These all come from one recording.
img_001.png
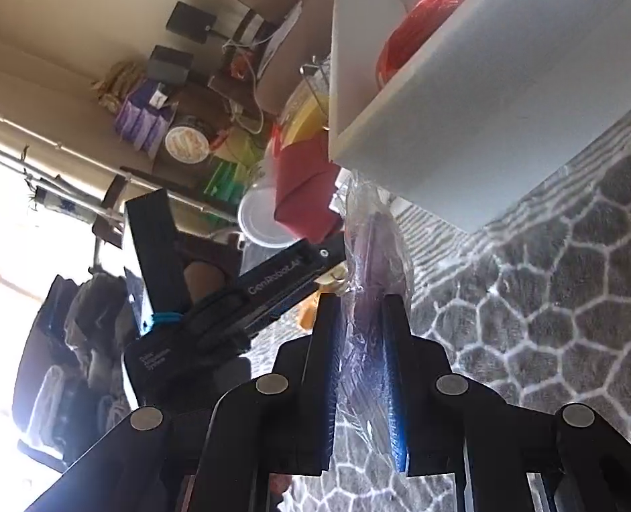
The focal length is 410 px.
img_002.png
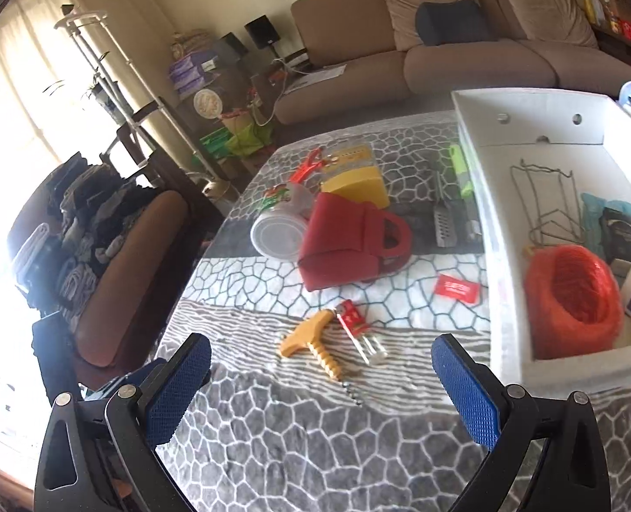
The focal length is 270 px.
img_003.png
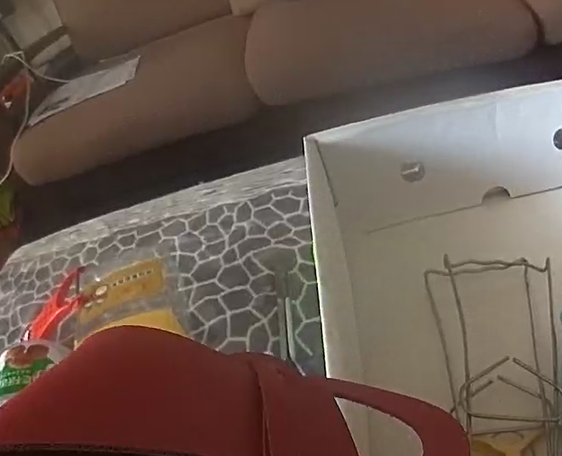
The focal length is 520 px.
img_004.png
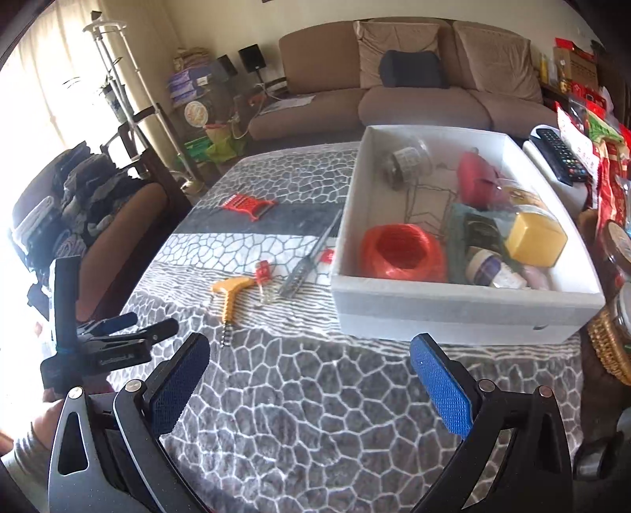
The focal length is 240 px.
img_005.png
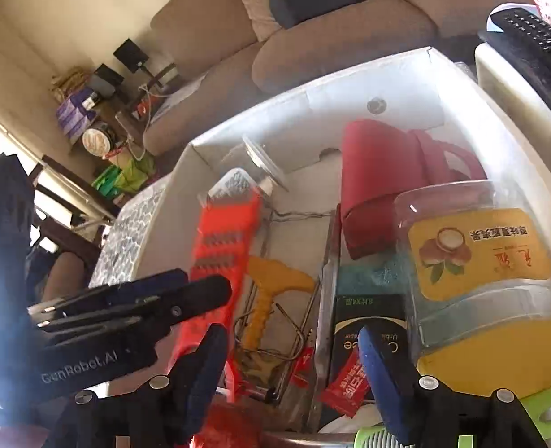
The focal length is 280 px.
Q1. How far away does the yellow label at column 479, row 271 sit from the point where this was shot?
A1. Approx. 100 mm

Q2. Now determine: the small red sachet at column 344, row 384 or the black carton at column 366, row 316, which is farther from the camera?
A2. The black carton

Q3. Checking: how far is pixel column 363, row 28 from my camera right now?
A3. Approx. 660 mm

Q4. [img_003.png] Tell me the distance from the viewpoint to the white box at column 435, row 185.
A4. Approx. 437 mm

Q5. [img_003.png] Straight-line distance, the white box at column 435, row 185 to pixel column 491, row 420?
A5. Approx. 209 mm

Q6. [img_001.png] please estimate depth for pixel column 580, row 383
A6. Approx. 147 mm

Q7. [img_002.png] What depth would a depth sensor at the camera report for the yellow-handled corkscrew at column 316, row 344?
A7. Approx. 269 mm

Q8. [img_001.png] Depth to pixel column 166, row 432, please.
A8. Approx. 71 mm

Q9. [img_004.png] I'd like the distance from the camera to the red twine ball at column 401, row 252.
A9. Approx. 249 mm

